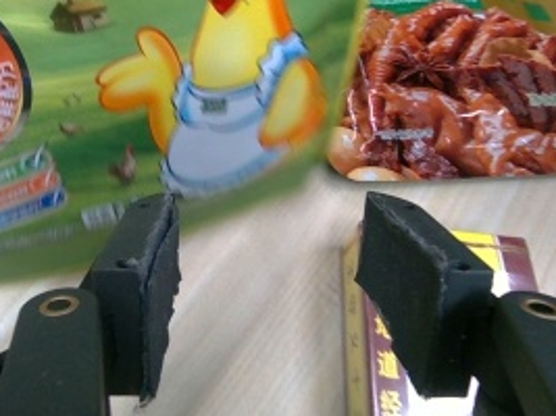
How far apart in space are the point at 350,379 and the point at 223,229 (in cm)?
6.7

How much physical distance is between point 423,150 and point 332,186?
43mm

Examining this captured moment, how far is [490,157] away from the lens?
201 mm

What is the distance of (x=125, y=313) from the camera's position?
0.225 ft

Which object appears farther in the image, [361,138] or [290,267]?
[361,138]

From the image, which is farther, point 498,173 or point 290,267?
point 498,173

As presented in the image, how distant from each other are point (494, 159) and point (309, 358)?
0.117 metres

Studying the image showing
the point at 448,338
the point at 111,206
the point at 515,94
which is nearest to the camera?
the point at 448,338

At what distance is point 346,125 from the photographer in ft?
0.643

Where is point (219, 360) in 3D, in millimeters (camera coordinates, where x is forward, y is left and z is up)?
(149, 20, -50)

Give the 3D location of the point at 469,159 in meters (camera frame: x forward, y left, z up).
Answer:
(0.198, -0.079, 0.021)

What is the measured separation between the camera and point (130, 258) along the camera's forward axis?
0.070m

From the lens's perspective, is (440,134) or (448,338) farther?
(440,134)

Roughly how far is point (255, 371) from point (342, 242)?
0.192ft

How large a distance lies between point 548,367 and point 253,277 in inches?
4.47

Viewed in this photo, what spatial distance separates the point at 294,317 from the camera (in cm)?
16.0

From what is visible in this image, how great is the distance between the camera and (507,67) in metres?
0.220

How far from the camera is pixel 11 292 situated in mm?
145

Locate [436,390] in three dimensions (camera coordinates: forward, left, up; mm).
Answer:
(81, -27, -31)

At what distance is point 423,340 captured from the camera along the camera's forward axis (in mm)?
80

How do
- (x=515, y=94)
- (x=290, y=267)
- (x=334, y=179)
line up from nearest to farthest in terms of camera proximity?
1. (x=290, y=267)
2. (x=334, y=179)
3. (x=515, y=94)

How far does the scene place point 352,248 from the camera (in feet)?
0.534

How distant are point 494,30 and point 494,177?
8.1cm
